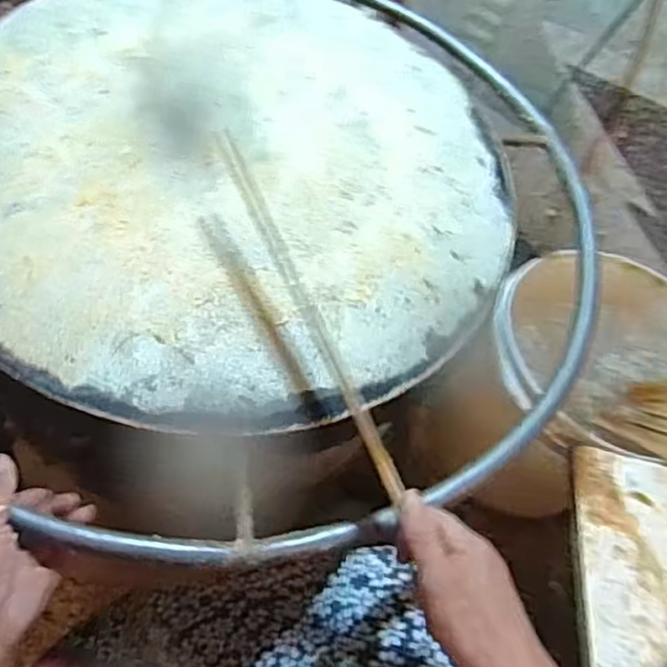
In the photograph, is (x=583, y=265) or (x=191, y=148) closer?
(x=191, y=148)

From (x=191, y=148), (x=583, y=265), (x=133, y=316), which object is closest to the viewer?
(x=133, y=316)

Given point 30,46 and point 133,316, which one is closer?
point 133,316

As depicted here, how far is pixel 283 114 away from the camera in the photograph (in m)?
0.710

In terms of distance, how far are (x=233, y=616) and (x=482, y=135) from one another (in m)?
0.584

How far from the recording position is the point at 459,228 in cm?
68.9

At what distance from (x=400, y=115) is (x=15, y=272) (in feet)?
1.516

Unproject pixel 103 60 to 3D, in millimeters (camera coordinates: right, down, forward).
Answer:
(-268, -321, 688)

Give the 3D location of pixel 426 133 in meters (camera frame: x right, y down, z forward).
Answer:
(0.098, -0.231, 0.748)

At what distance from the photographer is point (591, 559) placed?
739 millimetres

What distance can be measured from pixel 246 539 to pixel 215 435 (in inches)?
3.19

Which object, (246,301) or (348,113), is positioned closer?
(246,301)

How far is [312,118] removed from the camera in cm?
71.6

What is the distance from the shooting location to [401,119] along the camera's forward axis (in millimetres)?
749

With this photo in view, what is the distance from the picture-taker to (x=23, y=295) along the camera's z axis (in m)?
0.533

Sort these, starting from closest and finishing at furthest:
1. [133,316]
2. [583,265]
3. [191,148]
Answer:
[133,316] → [191,148] → [583,265]

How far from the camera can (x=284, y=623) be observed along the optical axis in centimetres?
65.3

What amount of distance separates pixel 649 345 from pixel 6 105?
0.878 m

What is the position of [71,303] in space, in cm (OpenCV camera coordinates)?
(-23.3, -2.7, 54.2)

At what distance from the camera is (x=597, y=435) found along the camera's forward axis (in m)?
0.856

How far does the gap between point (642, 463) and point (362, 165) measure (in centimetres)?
43.7

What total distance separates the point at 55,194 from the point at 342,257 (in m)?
0.289

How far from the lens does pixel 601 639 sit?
0.708 metres
